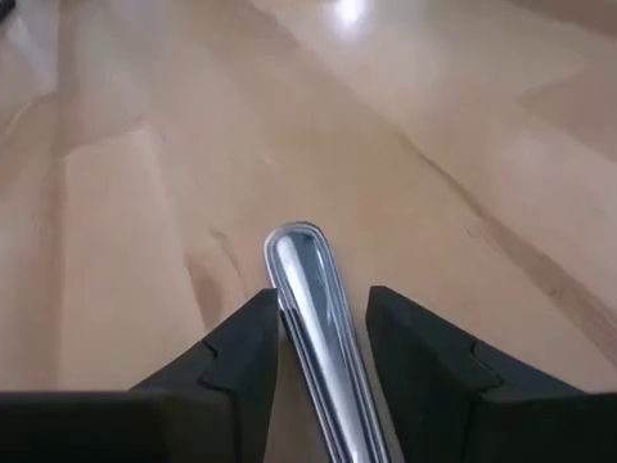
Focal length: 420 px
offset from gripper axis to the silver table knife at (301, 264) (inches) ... 0.3 left; 0.4 up
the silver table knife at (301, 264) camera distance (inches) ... 4.3
